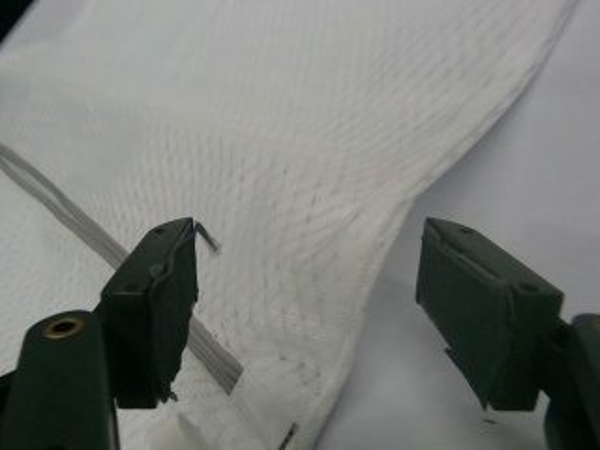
Let me know the depth of the spot at pixel (x=550, y=336). [millimeters] Digits only.
Answer: 69
what depth is the cloth @ (x=299, y=120) at
[millimeters] Digits only.
Answer: 186
